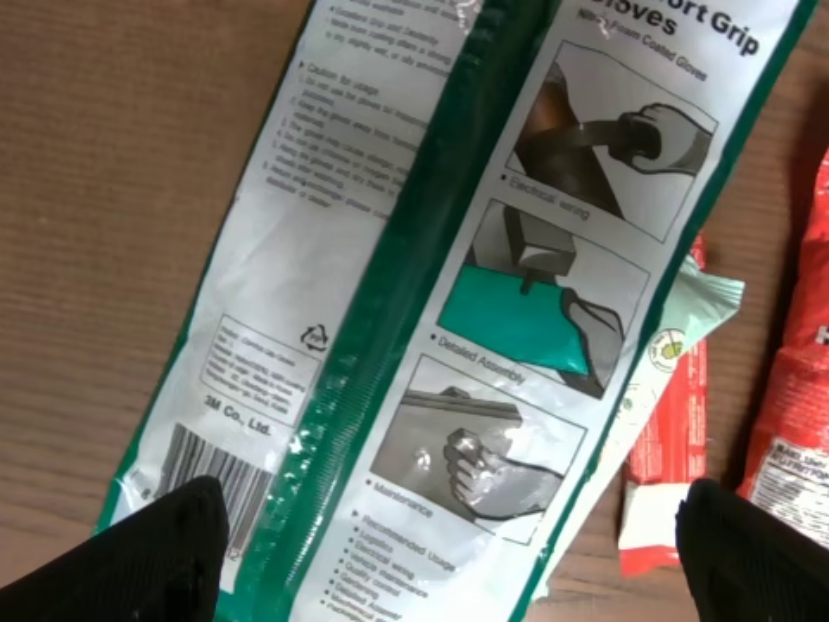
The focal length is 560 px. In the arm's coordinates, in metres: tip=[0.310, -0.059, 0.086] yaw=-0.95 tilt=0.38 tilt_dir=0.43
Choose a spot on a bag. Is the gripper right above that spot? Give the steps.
Bag: pixel (396, 432)
Spot straight below the gripper: (428, 418)
Error right in the picture ≈ -0.008 m
Error up in the picture ≈ -0.005 m
Picture right, in the arm's axes = (cos(yaw), sin(yaw)) = (cos(-0.95), sin(-0.95)) = (0.582, -0.813)
Picture up, in the arm's axes = (-sin(yaw), cos(yaw)) = (0.813, 0.582)
Move = error right · picture right + error up · picture up = -0.008 · (0.582, -0.813) + (-0.005) · (0.813, 0.582) = (-0.009, 0.004) m
Goal = tip + move = (0.310, -0.059) + (-0.009, 0.004) = (0.301, -0.055) m
Distance to move = √((-0.009)² + 0.004²) = 0.010 m
Lined up (within 0.02 m)? 0.010 < 0.02, so yes
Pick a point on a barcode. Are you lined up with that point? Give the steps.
Barcode: pixel (196, 458)
Spot straight below the gripper: (428, 418)
Error right in the picture ≈ -0.068 m
Error up in the picture ≈ -0.016 m
Picture right, in the arm's axes = (cos(yaw), sin(yaw)) = (cos(-0.95), sin(-0.95)) = (0.582, -0.813)
Picture up, in the arm's axes = (-sin(yaw), cos(yaw)) = (0.813, 0.582)
Move = error right · picture right + error up · picture up = -0.068 · (0.582, -0.813) + (-0.016) · (0.813, 0.582) = (-0.053, 0.046) m
Goal = tip + move = (0.310, -0.059) + (-0.053, 0.046) = (0.257, -0.013) m
Distance to move = √((-0.053)² + 0.046²) = 0.070 m
Lined up (within 0.02 m)? 0.070 ≥ 0.02, so no
